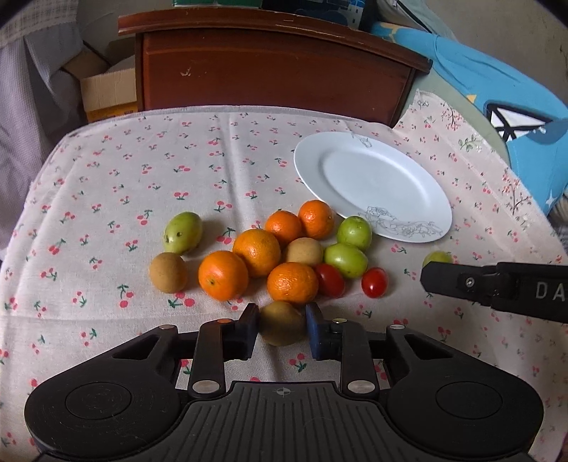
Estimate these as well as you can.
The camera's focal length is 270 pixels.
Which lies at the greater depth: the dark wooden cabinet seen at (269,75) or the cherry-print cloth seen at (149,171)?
dark wooden cabinet
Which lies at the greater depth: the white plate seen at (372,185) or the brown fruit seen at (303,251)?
white plate
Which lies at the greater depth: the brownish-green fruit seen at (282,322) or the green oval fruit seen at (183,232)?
green oval fruit
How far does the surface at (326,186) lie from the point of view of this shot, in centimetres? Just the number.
26.3
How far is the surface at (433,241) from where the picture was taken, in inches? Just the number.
10.0
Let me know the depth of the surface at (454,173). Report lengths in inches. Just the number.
13.6
